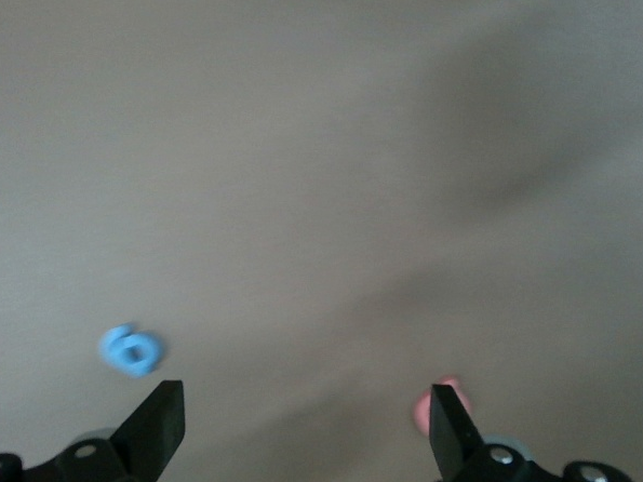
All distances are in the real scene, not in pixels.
| pixel (158, 72) to pixel (5, 348) dist | 0.20 m |
| point-to-point distance pixel (631, 336)–pixel (24, 172) | 0.41 m |
| pixel (286, 260) to pixel (444, 280) dist | 0.10 m |
| pixel (24, 172) camera range | 0.27 m |
| pixel (158, 72) camera range | 0.27 m |
